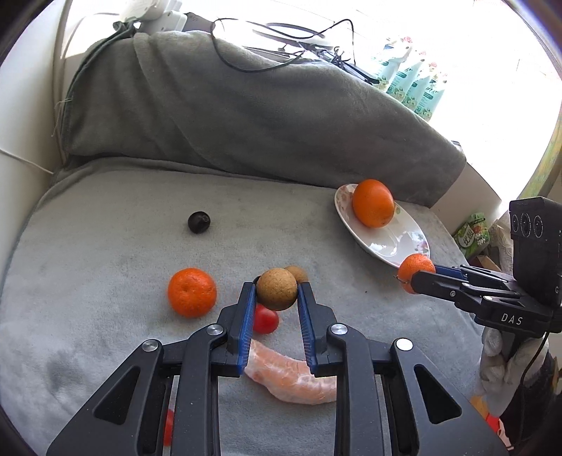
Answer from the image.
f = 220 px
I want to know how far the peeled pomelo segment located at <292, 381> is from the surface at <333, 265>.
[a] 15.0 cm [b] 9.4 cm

a

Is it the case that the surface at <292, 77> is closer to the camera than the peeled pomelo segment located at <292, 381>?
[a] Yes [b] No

b

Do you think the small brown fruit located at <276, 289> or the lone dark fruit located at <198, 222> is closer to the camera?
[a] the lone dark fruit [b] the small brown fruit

b

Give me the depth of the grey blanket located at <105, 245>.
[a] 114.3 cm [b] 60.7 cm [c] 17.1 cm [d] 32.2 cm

c

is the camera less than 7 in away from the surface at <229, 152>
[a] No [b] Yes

a

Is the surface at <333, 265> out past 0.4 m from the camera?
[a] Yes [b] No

b

